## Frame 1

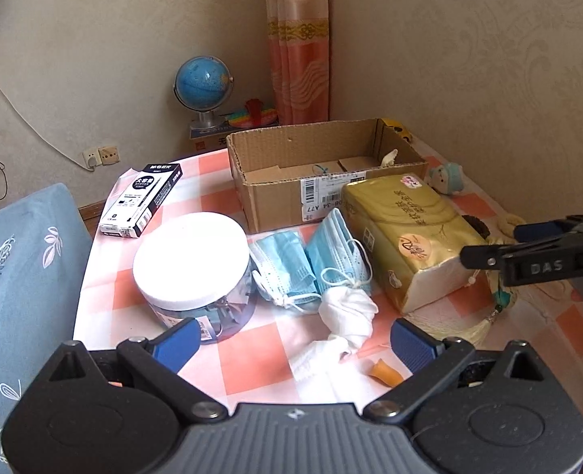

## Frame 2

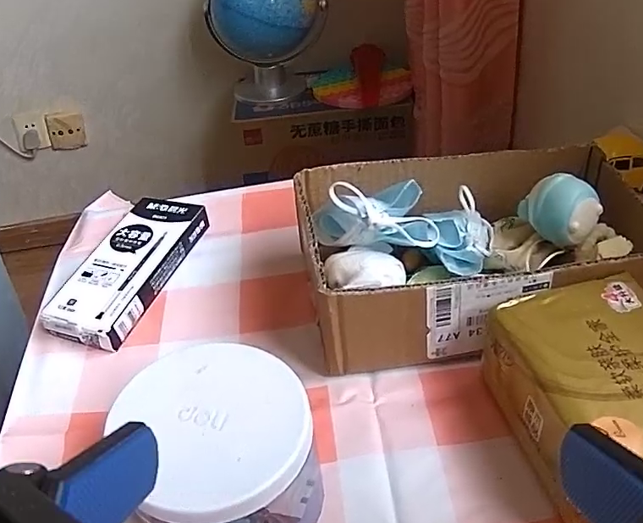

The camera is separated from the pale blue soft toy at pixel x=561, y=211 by 37.9 cm.
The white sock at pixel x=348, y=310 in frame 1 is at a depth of 22.5 cm.
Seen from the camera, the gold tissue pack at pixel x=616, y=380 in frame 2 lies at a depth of 28.0 cm.
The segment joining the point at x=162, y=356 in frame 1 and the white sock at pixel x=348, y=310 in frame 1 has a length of 15.6 cm.
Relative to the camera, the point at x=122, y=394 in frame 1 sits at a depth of 5.8 cm.
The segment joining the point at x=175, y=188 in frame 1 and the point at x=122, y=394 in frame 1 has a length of 41.5 cm.
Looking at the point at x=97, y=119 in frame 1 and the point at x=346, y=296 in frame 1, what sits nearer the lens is the point at x=346, y=296 in frame 1.
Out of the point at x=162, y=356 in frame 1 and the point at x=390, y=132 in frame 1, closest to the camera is the point at x=162, y=356 in frame 1.
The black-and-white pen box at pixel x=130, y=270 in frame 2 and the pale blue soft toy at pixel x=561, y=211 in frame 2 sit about 30.7 cm from each other.
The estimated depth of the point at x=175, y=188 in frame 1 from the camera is 43.3 cm.
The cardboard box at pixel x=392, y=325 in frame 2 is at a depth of 35.5 cm.
